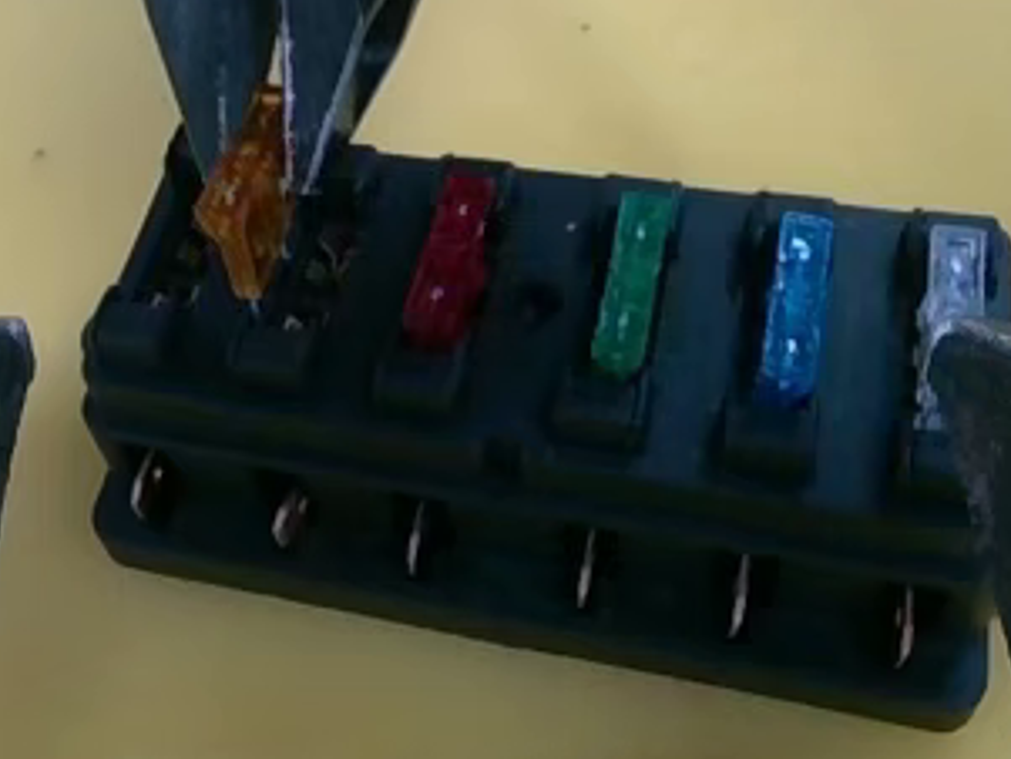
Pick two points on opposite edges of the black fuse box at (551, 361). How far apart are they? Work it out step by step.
Actual size ≈ 5.0 cm
Opposite edges: (520, 644), (572, 177)
Size in pixels = √((572 - 520)² + (644 - 177)²) = 470 px
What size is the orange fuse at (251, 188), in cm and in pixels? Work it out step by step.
Actual size ≈ 1.7 cm
Opposite edges: (225, 268), (281, 99)
Size in pixels = √((281 - 225)² + (268 - 99)²) = 178 px
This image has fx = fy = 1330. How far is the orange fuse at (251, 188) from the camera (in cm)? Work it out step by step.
Distance = focal length · actual size / size in pixels = 1330 · 1.7 / 178 = 12.7 cm
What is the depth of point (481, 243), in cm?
13.9
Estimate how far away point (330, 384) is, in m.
0.14
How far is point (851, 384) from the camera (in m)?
0.13
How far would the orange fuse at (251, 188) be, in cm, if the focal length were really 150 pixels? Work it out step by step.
Distance = focal length · actual size / size in pixels = 150 · 1.7 / 178 = 1.4 cm
